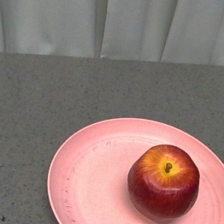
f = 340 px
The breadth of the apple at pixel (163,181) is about 8 centimetres.
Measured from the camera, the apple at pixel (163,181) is 36 centimetres away.
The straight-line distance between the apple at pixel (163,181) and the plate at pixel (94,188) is 10 centimetres.
